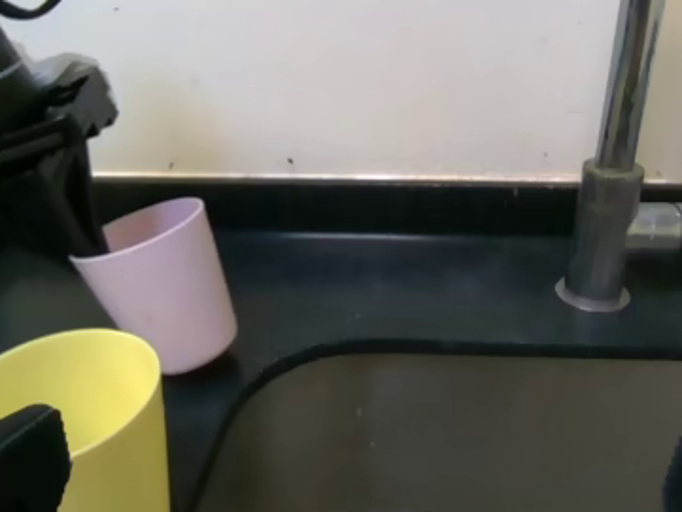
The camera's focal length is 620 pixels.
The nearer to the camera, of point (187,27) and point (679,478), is point (679,478).
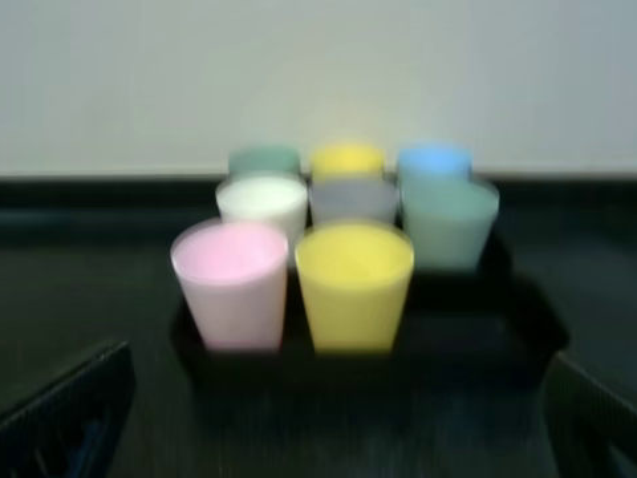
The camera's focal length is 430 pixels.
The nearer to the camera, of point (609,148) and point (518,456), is point (518,456).
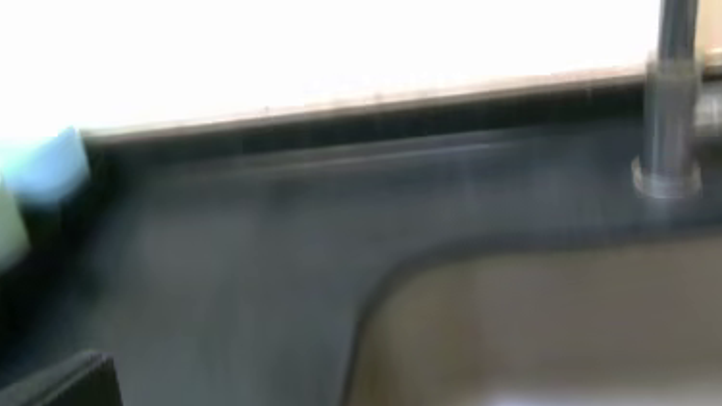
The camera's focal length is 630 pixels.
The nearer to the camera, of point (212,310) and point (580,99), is point (212,310).
